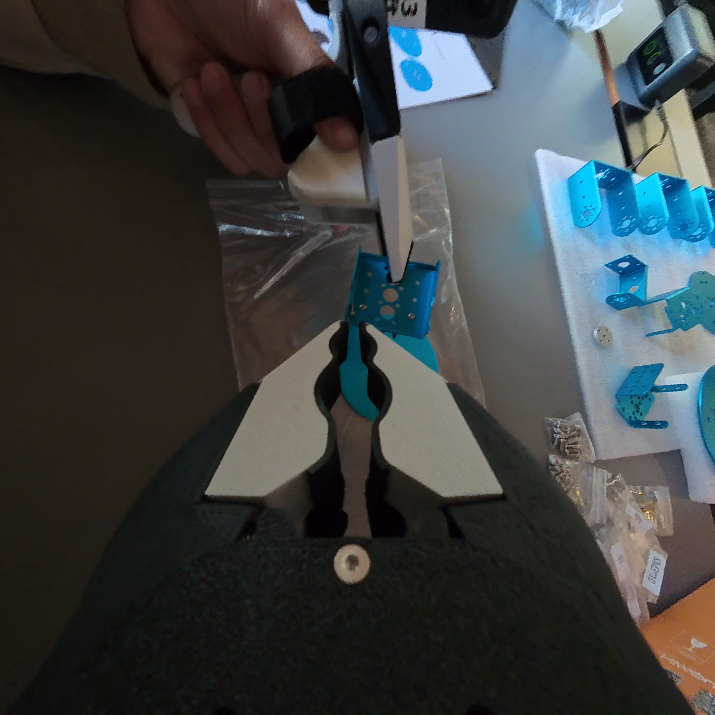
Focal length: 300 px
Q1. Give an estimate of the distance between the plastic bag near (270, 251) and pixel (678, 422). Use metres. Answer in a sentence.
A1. I get 0.404 meters.

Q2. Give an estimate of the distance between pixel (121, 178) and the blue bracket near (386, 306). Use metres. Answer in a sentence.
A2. I get 0.187 meters.

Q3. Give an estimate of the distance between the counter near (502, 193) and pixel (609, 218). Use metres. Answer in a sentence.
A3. I get 0.138 meters.

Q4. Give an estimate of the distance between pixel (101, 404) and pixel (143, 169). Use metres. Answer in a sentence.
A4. I get 0.151 meters.

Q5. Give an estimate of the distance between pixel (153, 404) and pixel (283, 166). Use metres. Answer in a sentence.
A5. I get 0.161 meters.

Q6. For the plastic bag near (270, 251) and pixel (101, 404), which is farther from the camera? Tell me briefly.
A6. The plastic bag near (270, 251), I'd say.

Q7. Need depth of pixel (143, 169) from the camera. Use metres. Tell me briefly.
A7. 0.195 meters from the camera.

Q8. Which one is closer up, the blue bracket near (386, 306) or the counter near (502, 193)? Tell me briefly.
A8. Should be the blue bracket.

